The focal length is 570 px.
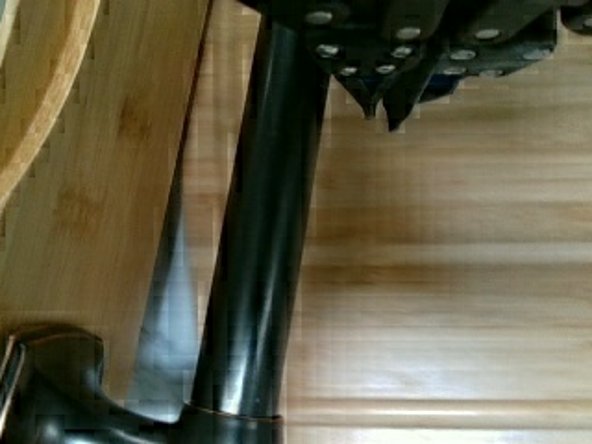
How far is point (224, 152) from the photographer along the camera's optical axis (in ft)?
0.74

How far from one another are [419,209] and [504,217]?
0.099 feet

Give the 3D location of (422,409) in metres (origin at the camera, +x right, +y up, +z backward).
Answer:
(0.044, -0.066, -0.203)

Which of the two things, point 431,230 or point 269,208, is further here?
point 431,230

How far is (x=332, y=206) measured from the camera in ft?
0.72

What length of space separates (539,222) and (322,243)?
0.257 feet

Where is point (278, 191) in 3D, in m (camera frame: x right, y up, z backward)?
(-0.004, 0.007, -0.126)

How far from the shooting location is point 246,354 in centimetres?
12.0

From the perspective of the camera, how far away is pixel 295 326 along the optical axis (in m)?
0.21

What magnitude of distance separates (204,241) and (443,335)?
95 millimetres

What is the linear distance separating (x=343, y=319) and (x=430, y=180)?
0.06m

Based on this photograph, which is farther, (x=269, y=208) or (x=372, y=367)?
(x=372, y=367)

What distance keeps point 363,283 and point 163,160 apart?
0.09 m

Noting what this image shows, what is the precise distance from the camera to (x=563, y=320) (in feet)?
0.67

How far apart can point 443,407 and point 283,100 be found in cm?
13.0

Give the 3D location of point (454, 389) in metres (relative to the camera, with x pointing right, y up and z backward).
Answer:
(0.055, -0.058, -0.203)

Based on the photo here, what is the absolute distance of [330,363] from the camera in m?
0.21

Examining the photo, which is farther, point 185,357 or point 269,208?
point 185,357

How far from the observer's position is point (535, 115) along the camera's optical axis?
21.8 cm

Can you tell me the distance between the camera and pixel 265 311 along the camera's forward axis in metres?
0.12

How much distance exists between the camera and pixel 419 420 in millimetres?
202
